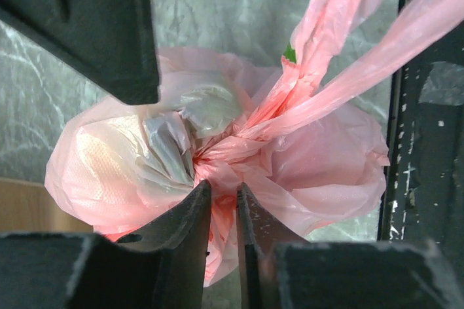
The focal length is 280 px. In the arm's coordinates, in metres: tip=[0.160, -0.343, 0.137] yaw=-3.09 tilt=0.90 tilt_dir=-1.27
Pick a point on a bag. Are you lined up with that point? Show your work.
Bag: at (116, 165)
Going straight down, the gripper lands at: (223, 186)
Error right in the image ~ -0.053 m
Error up in the image ~ 0.011 m
Image right, in the arm's axes = (cos(yaw), sin(yaw)) = (cos(-3.09), sin(-3.09)) = (-0.999, -0.052)
Image up, in the arm's axes = (-sin(yaw), cos(yaw)) = (0.052, -0.999)
Move = error right * image right + error up * image up = -0.053 * (-0.999, -0.052) + 0.011 * (0.052, -0.999) = (0.054, -0.008) m
Target = tip + move = (0.160, -0.343) + (0.054, -0.008) = (0.214, -0.351) m
Length of the move = sqrt(0.054**2 + (-0.008)**2) = 0.055 m
Lined up (within 0.02 m)? 0.055 >= 0.02, so no
